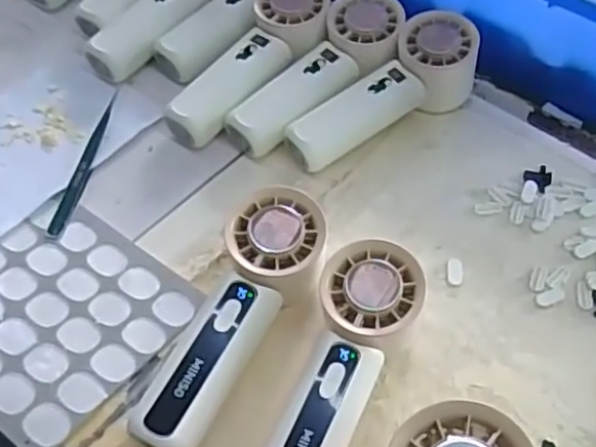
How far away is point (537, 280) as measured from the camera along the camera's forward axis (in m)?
0.433

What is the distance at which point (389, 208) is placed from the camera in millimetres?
475

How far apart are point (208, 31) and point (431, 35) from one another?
17.8 centimetres

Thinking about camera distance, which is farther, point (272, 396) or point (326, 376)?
point (272, 396)

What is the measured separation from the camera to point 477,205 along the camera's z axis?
47.2cm

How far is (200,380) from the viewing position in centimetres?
36.5

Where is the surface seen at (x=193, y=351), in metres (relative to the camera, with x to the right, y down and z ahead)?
(-0.055, 0.068, 0.373)

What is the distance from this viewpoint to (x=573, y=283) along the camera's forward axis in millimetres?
430

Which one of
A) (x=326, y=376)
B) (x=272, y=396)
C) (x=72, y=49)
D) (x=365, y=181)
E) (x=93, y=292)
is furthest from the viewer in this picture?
(x=72, y=49)

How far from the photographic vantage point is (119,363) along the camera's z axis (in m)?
0.408

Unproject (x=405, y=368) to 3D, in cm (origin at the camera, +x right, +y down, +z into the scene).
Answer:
(6.3, 8.5, 39.9)

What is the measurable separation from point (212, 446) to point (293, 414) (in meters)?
0.055

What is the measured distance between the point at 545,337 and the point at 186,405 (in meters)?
0.216

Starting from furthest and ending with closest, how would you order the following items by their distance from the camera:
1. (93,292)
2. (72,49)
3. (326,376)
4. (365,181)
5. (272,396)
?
(72,49) > (365,181) > (93,292) > (272,396) > (326,376)

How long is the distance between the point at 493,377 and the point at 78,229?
0.285 meters

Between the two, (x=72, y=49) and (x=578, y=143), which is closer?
(x=578, y=143)

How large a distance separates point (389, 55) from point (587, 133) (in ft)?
0.549

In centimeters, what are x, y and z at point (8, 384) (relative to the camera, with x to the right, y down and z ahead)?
(-16.1, 9.1, 40.4)

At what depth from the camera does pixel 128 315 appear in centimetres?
43.0

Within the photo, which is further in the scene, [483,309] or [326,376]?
[483,309]

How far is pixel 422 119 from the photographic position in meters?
0.522

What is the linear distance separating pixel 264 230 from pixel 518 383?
174mm

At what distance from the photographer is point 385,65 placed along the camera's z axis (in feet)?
1.685
